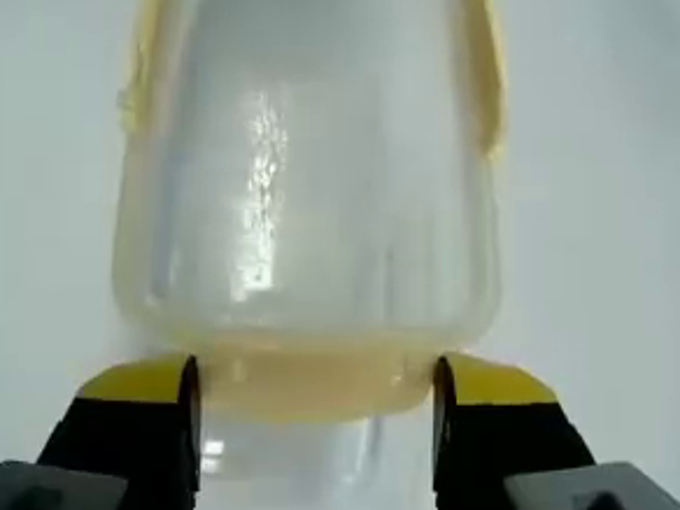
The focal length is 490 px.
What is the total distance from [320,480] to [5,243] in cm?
20.7

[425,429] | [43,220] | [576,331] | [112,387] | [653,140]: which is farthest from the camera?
[653,140]

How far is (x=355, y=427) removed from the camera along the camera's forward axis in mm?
254

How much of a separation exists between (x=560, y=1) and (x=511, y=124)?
141 millimetres

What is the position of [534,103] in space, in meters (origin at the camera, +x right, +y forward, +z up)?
(0.136, 0.311, 0.099)

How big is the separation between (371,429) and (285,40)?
198mm

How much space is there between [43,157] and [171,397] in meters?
0.202

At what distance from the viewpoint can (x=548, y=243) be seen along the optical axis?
297 mm

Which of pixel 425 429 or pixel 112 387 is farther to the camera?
pixel 425 429

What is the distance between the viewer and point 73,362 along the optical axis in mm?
222

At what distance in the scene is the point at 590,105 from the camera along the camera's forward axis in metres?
0.326

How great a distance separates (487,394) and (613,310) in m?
0.261

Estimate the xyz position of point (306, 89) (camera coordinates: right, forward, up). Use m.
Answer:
(-0.012, 0.178, 0.062)

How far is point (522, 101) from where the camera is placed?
0.308 metres

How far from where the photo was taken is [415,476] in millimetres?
257

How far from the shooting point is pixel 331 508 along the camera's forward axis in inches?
9.63

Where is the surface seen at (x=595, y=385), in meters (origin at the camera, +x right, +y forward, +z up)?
(0.169, 0.293, -0.095)

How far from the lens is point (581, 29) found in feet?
1.108

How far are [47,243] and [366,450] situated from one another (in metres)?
0.199

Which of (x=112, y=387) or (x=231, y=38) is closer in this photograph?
(x=112, y=387)

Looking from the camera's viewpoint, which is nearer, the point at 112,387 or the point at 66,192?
the point at 112,387

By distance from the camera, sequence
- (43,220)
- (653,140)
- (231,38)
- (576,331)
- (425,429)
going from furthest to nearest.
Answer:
(653,140), (576,331), (425,429), (43,220), (231,38)

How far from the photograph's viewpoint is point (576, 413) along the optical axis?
288 millimetres
